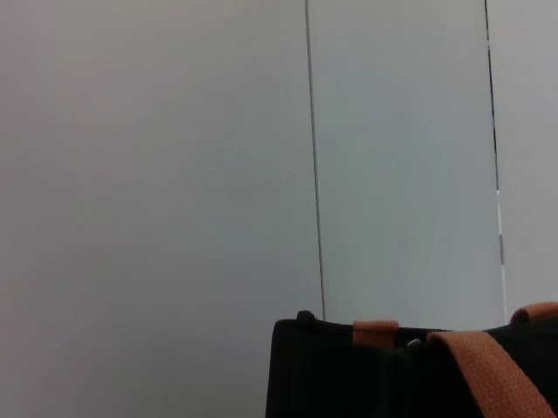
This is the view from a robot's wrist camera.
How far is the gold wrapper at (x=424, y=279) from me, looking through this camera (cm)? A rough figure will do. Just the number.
No gold wrapper in view
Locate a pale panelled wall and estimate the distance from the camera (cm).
(x=175, y=174), 36 centimeters
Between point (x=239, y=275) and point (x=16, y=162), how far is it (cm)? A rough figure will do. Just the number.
17
